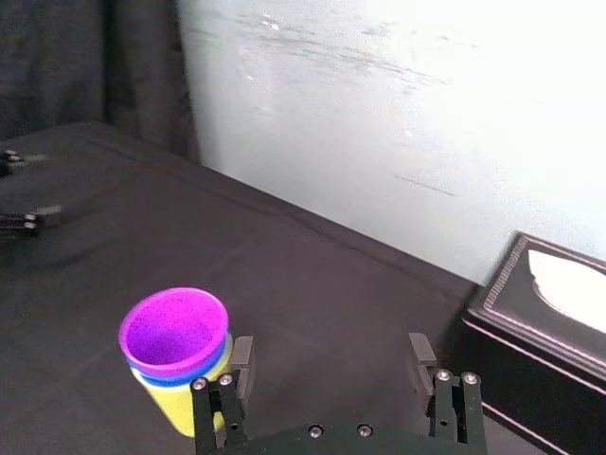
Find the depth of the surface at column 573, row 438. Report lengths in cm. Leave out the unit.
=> 25.4
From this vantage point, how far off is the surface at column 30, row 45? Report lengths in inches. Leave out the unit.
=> 26.6
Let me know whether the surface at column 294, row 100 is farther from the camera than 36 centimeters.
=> yep
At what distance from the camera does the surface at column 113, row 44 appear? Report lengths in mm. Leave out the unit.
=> 758
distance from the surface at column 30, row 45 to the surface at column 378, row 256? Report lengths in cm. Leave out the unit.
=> 73.2
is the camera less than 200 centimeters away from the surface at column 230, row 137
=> yep
